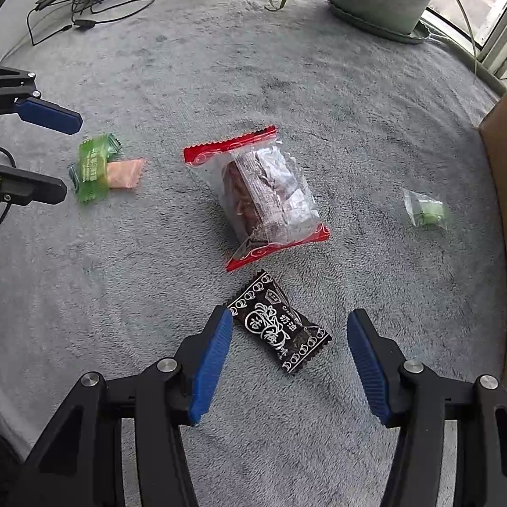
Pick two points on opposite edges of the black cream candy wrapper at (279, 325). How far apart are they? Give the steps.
Physical span: about 4.9 cm
Opposite edges: (244, 289), (311, 357)
Span in the image = sqrt((311 - 244)^2 + (357 - 289)^2) = 95 px
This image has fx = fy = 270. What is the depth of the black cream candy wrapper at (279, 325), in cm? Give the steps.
Depth = focal length * physical span / span in the image = 270 * 4.9 / 95 = 13.9 cm
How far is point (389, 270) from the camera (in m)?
0.150
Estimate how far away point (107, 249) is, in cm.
13.7
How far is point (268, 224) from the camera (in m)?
0.121
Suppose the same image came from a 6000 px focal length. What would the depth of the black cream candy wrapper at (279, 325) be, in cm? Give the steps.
Depth = focal length * physical span / span in the image = 6000 * 4.9 / 95 = 309.5 cm
